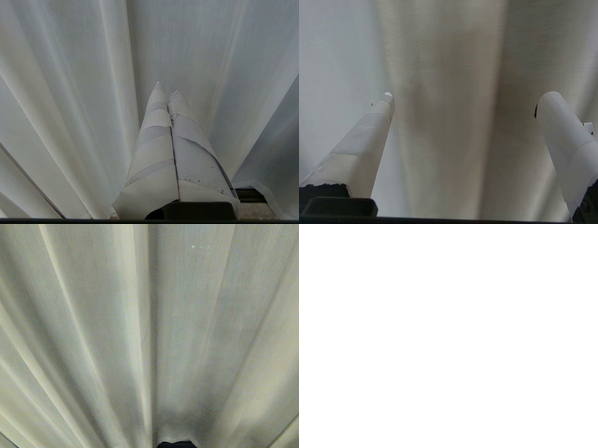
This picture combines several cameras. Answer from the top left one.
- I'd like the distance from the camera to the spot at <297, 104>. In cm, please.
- 45.4 centimeters.
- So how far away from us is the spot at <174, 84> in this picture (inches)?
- 15.6 inches.
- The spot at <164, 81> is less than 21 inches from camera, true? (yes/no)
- Yes.
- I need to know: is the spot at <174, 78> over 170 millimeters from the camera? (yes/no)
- Yes.
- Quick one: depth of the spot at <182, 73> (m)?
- 0.384 meters.
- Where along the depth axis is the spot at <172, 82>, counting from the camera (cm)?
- 39.4 centimeters.
